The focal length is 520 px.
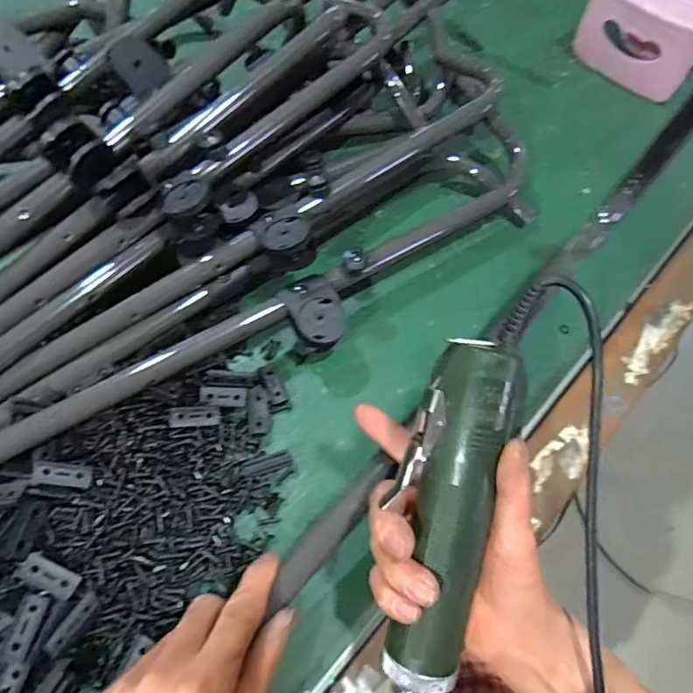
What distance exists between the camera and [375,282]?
1.584 feet

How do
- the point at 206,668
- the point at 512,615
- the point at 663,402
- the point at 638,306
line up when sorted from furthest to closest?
the point at 663,402 → the point at 638,306 → the point at 512,615 → the point at 206,668

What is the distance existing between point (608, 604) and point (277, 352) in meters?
1.112

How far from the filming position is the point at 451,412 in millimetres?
272

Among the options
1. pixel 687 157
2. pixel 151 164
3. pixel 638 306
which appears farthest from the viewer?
pixel 687 157

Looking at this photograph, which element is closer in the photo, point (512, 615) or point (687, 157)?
point (512, 615)

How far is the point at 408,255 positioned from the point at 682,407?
122.4 cm

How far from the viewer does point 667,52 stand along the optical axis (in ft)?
1.937

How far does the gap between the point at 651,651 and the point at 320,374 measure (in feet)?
3.765

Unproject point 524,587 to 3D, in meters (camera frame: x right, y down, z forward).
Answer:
(0.096, 0.128, 0.277)

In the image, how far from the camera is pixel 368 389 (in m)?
0.422

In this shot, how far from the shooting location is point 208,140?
1.388ft

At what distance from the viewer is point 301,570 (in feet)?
1.034

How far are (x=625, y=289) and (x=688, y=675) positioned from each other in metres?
1.066

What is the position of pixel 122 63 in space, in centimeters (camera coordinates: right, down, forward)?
(-19.5, -24.8, 45.8)

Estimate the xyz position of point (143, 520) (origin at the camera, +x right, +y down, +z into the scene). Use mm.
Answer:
(-136, 117, 361)

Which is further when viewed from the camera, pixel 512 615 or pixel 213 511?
pixel 213 511

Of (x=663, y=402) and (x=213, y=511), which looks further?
(x=663, y=402)

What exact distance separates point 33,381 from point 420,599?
0.307 m

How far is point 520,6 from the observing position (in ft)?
2.423

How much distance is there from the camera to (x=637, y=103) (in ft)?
1.992

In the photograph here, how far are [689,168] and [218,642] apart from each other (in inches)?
25.24

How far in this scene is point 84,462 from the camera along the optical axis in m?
0.364
